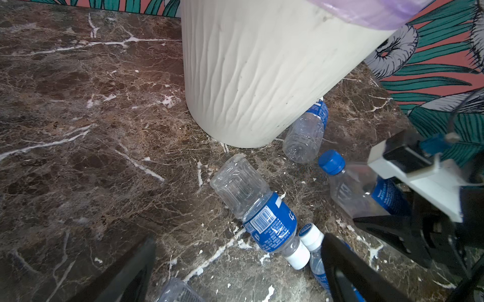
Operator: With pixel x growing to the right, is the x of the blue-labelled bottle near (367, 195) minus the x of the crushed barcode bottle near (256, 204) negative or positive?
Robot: positive
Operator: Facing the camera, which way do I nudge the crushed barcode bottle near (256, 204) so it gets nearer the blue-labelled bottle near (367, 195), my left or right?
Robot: left
